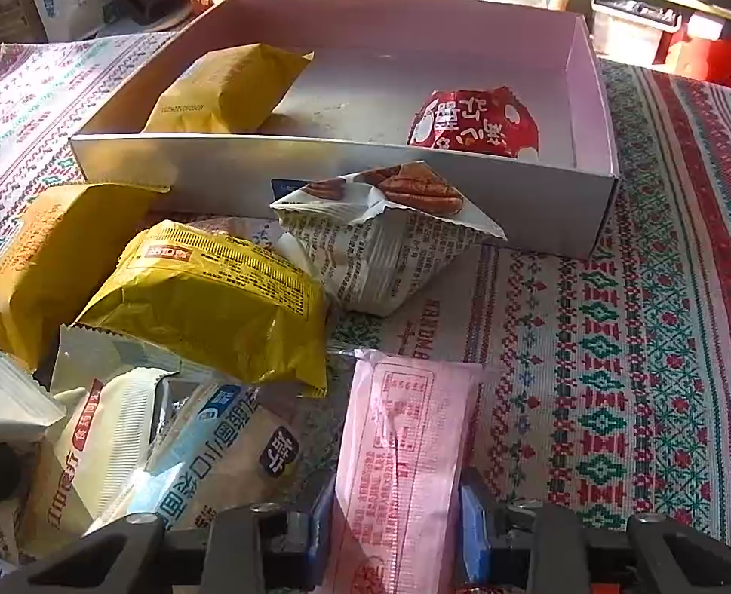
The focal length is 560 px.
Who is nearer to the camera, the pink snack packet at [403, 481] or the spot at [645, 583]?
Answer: Should be the spot at [645, 583].
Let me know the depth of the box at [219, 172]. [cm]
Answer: Around 24.3 cm.
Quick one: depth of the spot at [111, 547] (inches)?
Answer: About 3.0 in.
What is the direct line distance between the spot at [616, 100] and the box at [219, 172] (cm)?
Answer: That's roughly 25.4 cm.
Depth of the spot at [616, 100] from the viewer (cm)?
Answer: 32.7 cm or so.
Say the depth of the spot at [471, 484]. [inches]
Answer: 4.6 in or so.
